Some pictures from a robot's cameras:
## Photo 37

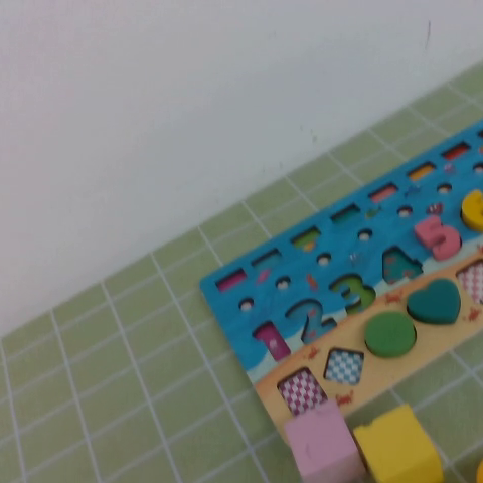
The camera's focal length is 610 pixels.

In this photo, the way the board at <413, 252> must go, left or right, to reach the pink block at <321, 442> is left.
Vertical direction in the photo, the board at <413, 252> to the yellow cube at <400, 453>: down.
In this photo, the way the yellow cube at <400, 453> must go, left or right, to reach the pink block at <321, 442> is left.
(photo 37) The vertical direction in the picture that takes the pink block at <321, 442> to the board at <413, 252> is up.
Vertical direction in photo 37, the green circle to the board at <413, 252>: up.
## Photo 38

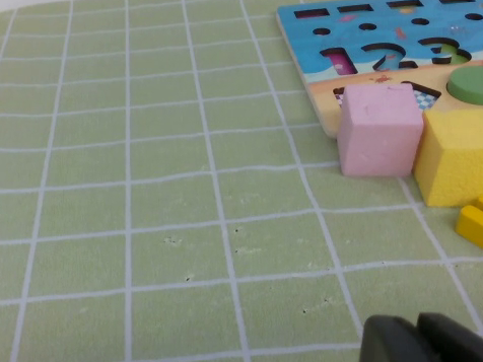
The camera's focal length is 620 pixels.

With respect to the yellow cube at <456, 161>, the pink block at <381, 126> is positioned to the left in the frame.
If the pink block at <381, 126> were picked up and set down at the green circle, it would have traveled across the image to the right.
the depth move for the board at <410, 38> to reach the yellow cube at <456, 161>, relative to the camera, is closer
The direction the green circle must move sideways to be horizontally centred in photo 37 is left.
